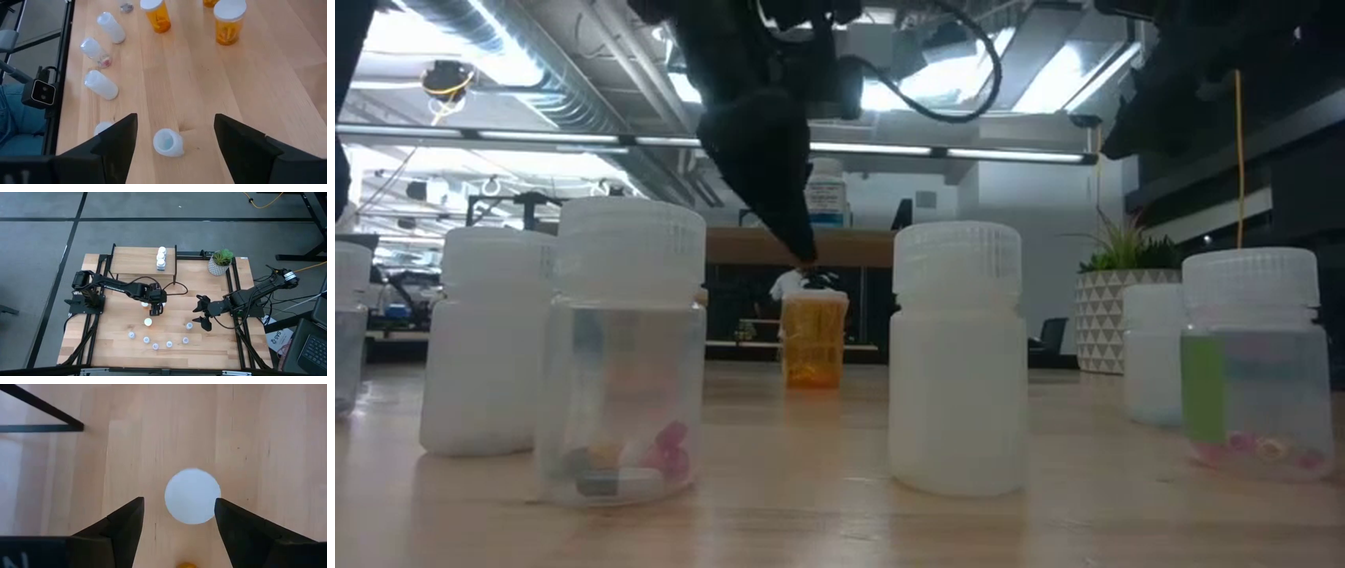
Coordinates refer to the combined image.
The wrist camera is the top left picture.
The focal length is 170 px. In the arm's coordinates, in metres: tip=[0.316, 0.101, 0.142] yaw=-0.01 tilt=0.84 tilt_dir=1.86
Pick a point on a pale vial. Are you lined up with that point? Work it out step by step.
Pale vial: pixel (168, 142)
Spot straight below the gripper: (202, 146)
Gap right in the image ≈ -0.035 m
Gap up in the image ≈ 0.001 m
Image right, in the arm's axes = (cos(yaw), sin(yaw)) = (cos(-0.01), sin(-0.01)) = (1.000, -0.010)
Image up, in the arm's axes = (-sin(yaw), cos(yaw)) = (0.010, 1.000)
Move = gap right × image right + gap up × image up = -0.035 × (1.000, -0.010) + 0.001 × (0.010, 1.000) = (-0.035, 0.001) m
Goal = tip + move = (0.316, 0.101) + (-0.035, 0.001) = (0.281, 0.102) m
Length of the move = √((-0.035)² + 0.001²) = 0.035 m
Lined up (within 0.02 m)? 0.035 ≥ 0.02, so no
